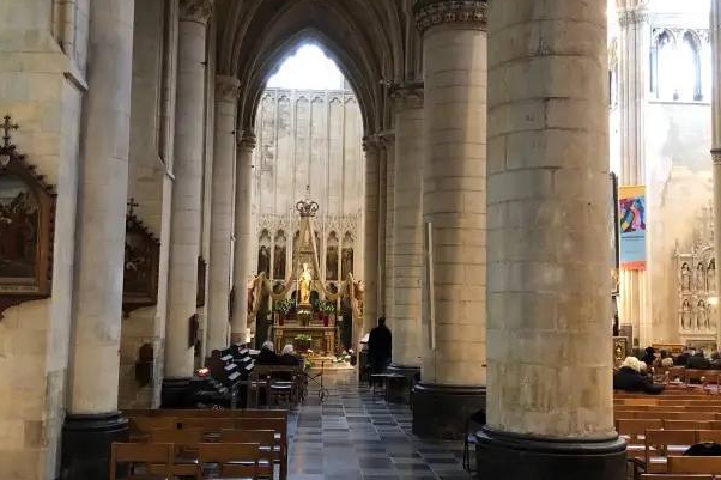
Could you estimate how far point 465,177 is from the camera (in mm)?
13562

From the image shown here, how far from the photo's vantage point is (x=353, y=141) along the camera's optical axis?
44148 millimetres

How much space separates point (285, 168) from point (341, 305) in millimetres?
8488

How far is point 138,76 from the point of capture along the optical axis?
13.9 m

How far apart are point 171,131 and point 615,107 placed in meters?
21.0

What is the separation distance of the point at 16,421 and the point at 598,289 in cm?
578

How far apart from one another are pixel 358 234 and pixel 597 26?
34272 millimetres

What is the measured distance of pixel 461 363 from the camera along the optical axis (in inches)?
521

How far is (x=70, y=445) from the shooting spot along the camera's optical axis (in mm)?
8267

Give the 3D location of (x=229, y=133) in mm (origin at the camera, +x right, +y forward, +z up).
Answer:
(-3933, 24542, 3201)

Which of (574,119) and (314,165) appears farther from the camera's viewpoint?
(314,165)

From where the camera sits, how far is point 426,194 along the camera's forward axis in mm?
13838

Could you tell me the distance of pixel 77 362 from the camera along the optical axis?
8496mm

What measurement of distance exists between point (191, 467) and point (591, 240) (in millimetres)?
4406

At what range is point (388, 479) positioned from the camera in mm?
9855

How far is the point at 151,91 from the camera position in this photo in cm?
1408

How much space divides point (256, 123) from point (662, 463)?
37984 mm

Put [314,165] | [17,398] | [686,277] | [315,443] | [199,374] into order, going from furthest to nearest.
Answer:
[314,165]
[686,277]
[199,374]
[315,443]
[17,398]

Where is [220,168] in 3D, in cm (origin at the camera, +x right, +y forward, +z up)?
(-410, 2409, 212)

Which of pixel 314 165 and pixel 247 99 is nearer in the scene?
pixel 247 99

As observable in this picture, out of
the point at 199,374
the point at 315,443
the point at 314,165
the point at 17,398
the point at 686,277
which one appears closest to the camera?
the point at 17,398

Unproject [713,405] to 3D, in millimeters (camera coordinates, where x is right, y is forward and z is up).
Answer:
(4490, 10402, -2103)

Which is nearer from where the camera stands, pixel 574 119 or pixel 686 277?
pixel 574 119
